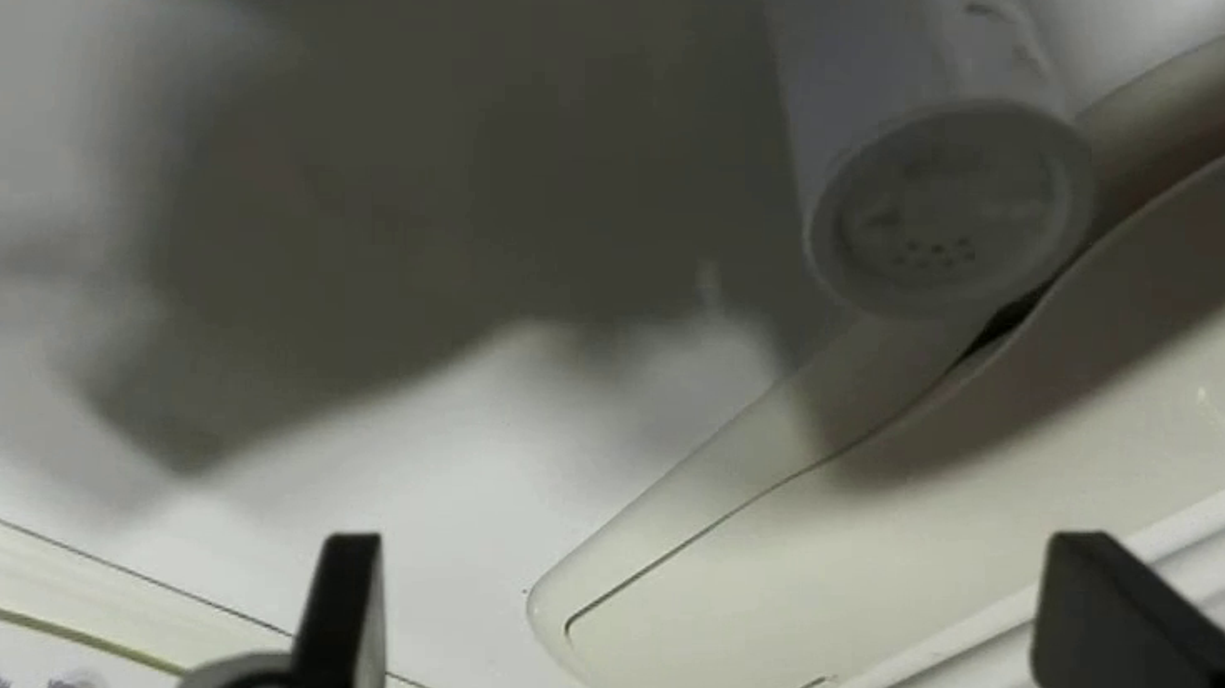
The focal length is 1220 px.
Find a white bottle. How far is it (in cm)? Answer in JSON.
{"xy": [904, 35], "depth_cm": 18.5}
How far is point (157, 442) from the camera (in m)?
0.366
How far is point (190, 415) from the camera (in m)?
0.356
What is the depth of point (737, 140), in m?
0.275
